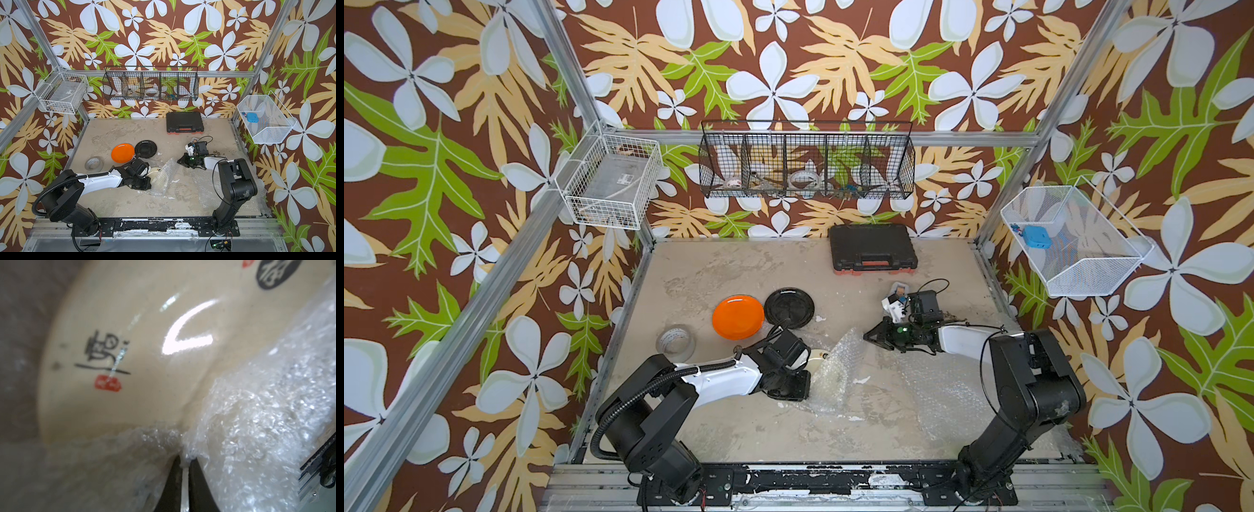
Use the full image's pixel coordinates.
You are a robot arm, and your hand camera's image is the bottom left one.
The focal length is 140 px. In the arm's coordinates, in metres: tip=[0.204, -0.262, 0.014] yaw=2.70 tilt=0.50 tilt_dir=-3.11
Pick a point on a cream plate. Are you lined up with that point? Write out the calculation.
Cream plate: at (150, 331)
Spot straight below the gripper: (184, 464)
Offset right in the image ≈ -0.020 m
Offset up in the image ≈ 0.078 m
Image right, in the arm's axes = (cos(yaw), sin(yaw)) = (cos(2.70), sin(2.70)) = (-0.904, 0.427)
Image up, in the arm's axes = (-sin(yaw), cos(yaw)) = (-0.427, -0.904)
Move = offset right × image right + offset up × image up = -0.020 × (-0.904, 0.427) + 0.078 × (-0.427, -0.904) = (-0.015, -0.079) m
Goal = tip + move = (0.204, -0.262) + (-0.015, -0.079) = (0.189, -0.341) m
Length of the move = √((-0.015)² + (-0.079)²) = 0.080 m
Lined up (within 0.02 m)? 0.080 ≥ 0.02, so no
